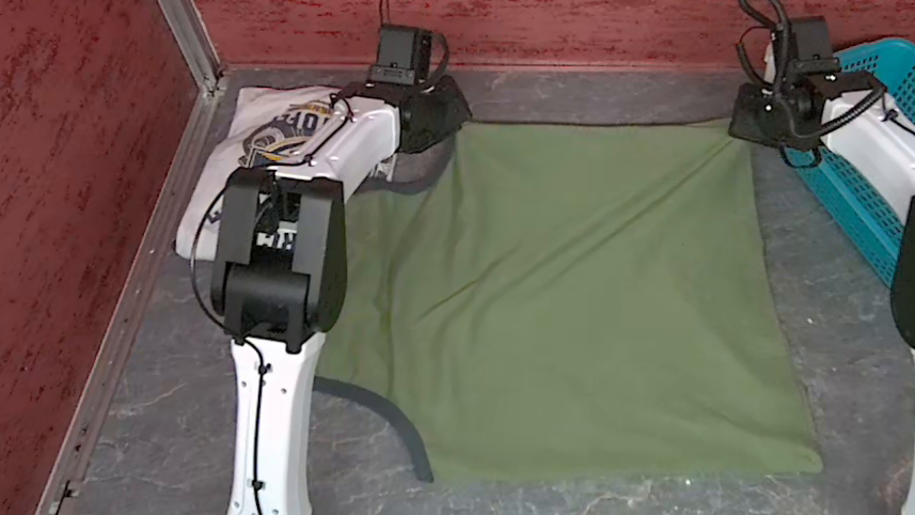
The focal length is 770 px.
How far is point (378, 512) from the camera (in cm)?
82.1
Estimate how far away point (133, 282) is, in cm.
104.6
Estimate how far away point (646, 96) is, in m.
1.218
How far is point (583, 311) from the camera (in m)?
0.969
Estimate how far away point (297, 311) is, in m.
0.611
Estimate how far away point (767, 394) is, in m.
0.906
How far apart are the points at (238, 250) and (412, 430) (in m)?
0.349
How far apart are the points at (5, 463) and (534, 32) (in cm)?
85.3
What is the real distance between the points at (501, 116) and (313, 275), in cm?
60.6
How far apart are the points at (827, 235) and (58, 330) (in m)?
0.973
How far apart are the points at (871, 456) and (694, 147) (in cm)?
42.5
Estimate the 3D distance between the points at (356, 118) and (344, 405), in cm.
35.7
